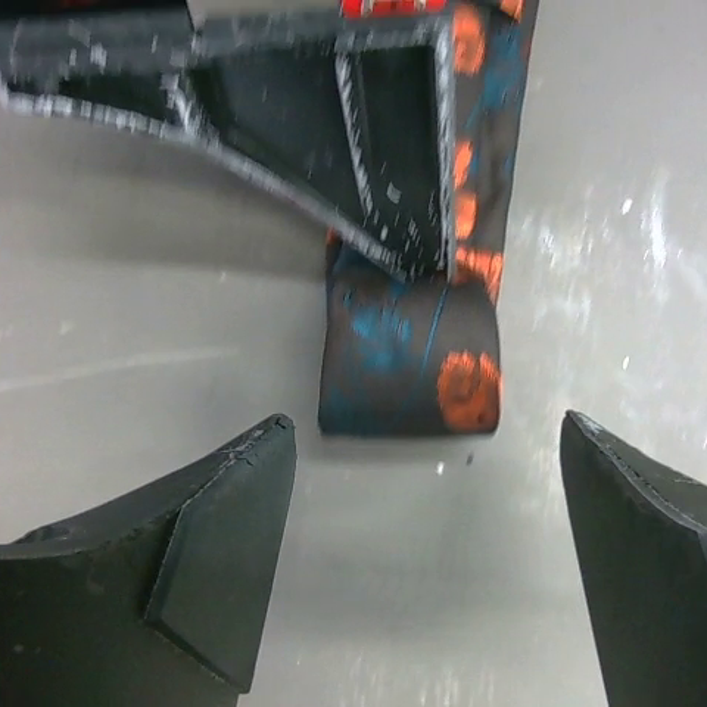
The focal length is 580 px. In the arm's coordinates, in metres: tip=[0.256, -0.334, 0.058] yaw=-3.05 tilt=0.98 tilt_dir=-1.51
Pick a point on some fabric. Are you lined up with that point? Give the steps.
Fabric: pixel (411, 364)
Where the gripper would land if it went straight down: (422, 426)
Error right in the picture ~ -0.003 m
Error up in the picture ~ 0.018 m
Picture right, in the arm's axes = (cos(yaw), sin(yaw)) = (cos(-3.05), sin(-3.05)) = (-0.996, -0.091)
Picture up, in the arm's axes = (-sin(yaw), cos(yaw)) = (0.091, -0.996)
Move = error right * picture right + error up * picture up = -0.003 * (-0.996, -0.091) + 0.018 * (0.091, -0.996) = (0.005, -0.018) m
New position = tip + move = (0.256, -0.334) + (0.005, -0.018) = (0.261, -0.352) m
Distance to move = sqrt(0.005**2 + (-0.018)**2) = 0.019 m
Lined up (within 0.02 m)? 0.019 < 0.02, so yes
